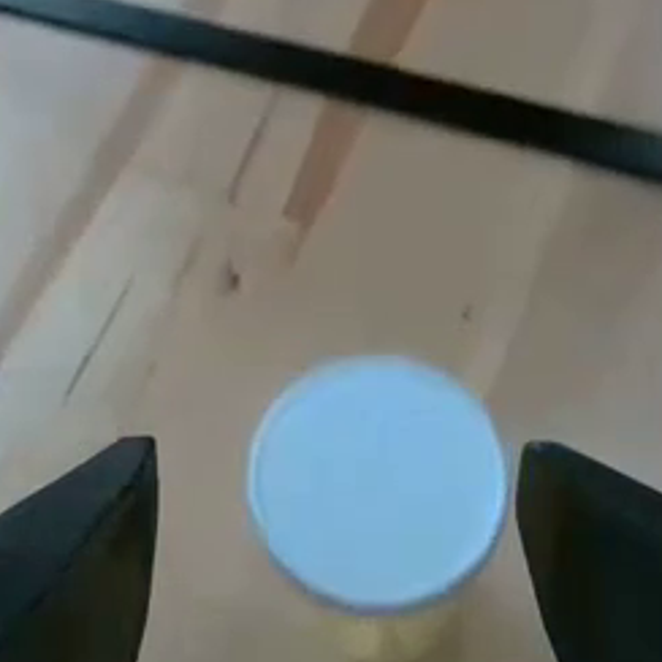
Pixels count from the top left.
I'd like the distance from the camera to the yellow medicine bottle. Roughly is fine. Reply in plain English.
Around 9 cm.
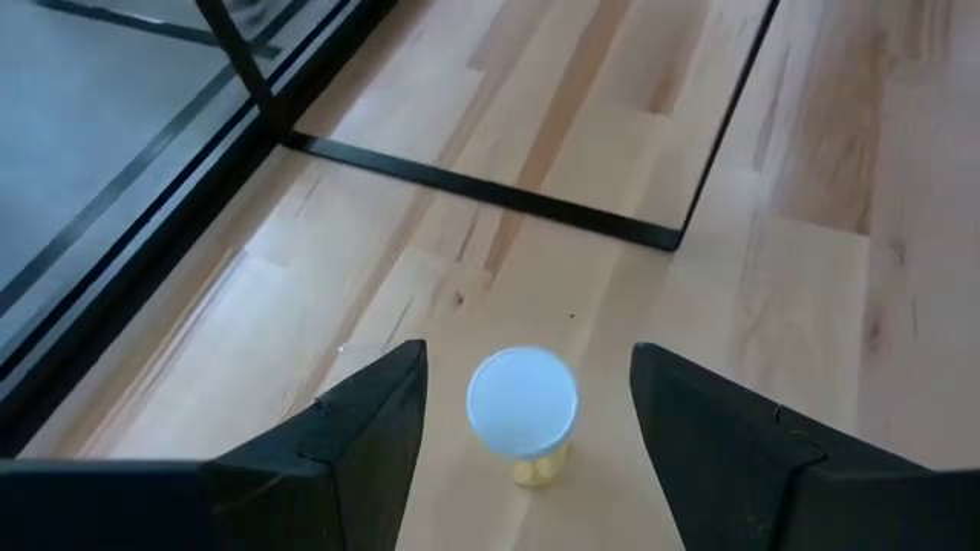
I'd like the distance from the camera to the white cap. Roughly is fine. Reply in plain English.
Around 11 cm.
